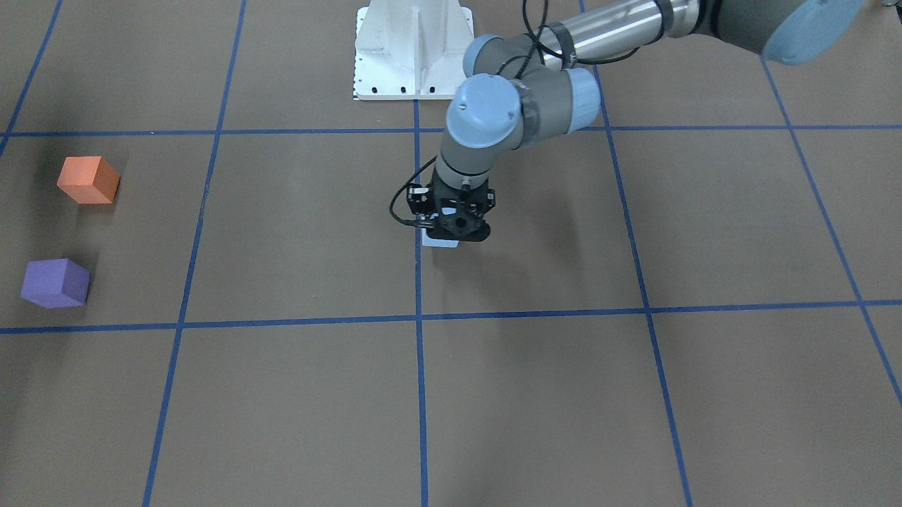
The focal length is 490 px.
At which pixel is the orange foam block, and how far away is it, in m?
(85, 179), 0.844 m
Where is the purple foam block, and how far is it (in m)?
(54, 283), 0.765 m
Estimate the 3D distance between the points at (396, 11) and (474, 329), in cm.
61.3
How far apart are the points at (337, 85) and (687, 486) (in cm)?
98.4
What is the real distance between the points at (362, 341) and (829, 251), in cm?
88.8
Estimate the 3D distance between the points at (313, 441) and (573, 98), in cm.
61.7
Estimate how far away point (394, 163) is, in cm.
96.4
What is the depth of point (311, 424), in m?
0.755
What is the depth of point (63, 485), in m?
0.704
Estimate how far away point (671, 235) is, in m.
0.924
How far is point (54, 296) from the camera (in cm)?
76.8
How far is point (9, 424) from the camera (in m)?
0.730
